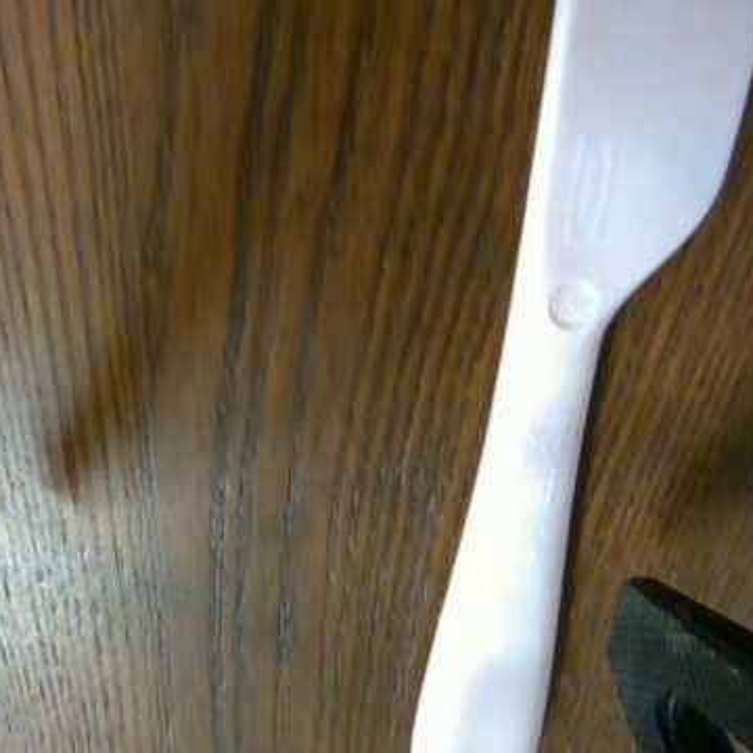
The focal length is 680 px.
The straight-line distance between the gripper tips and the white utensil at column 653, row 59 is 83 mm.
